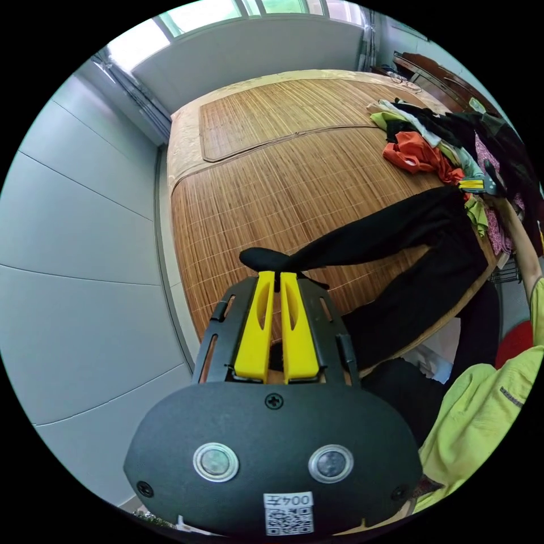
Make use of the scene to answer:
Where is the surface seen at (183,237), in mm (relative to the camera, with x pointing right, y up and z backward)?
(-277, 118, -438)

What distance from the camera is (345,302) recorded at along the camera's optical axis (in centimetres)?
38.4

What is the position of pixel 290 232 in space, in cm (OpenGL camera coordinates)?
(4.9, 11.9, -42.5)

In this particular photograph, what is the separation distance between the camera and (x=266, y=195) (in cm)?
44.6

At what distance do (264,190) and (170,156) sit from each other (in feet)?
1.806

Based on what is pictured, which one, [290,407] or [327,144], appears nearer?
[290,407]

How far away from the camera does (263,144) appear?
0.472 metres

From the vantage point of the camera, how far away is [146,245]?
1.000m

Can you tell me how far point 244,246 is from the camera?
1.412ft

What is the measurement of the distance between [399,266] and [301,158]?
0.456 metres

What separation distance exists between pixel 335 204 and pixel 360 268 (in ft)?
0.646

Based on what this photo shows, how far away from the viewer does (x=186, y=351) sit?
3.388 feet

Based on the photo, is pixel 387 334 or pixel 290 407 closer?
pixel 290 407

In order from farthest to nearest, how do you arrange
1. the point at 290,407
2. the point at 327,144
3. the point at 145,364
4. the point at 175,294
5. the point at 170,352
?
the point at 175,294, the point at 170,352, the point at 145,364, the point at 327,144, the point at 290,407

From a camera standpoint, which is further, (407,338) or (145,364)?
(145,364)

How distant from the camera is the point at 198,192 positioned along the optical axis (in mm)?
459

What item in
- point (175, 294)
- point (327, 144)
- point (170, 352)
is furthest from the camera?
point (175, 294)

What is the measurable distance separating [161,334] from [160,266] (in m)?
0.545

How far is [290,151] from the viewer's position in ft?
1.491

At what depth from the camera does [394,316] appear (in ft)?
1.141

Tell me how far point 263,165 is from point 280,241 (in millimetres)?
281

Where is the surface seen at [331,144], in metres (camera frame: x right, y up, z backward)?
(0.212, 0.477, -0.437)

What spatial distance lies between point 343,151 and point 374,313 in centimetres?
54.1
